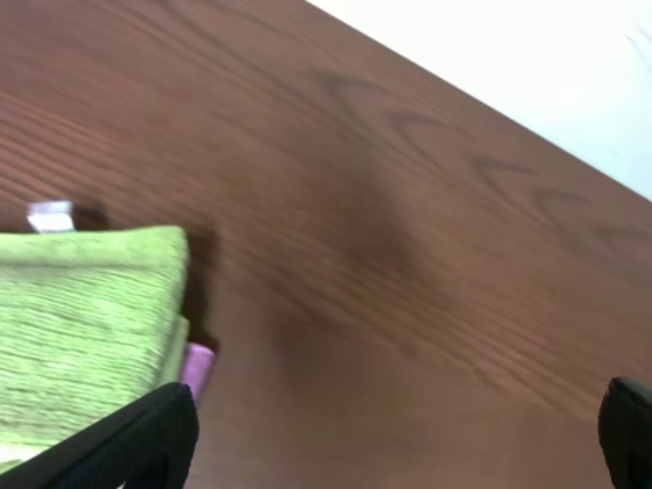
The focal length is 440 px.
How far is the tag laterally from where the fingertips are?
left 218 mm
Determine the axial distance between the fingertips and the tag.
190 mm
